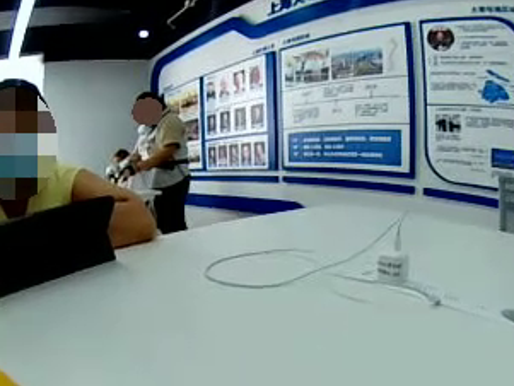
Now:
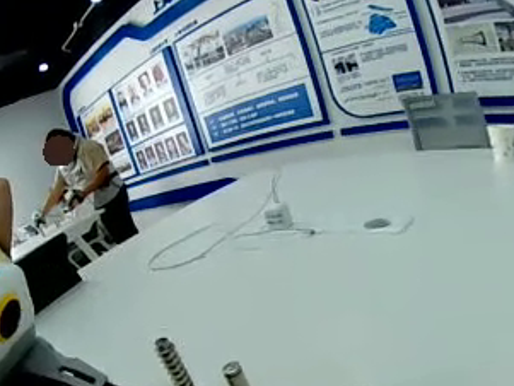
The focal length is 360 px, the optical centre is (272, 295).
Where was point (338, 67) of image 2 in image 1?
[440, 124]
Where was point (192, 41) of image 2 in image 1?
[298, 54]
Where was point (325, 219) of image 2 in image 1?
[450, 290]
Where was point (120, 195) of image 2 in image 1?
[182, 183]
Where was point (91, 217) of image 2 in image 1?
[145, 195]
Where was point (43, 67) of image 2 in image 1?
[143, 34]
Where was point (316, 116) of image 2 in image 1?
[403, 167]
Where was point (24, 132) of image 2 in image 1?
[106, 91]
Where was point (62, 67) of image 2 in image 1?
[161, 40]
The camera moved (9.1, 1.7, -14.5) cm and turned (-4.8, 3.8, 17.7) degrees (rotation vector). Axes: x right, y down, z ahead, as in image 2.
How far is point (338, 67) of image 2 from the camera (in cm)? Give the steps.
Same point in image 1: (440, 124)
Lens distortion: too large to triangulate
Depth ≈ 190.3 cm
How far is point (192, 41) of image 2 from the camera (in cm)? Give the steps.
Same point in image 1: (298, 54)
Lens distortion: too large to triangulate
Depth ≈ 231.9 cm
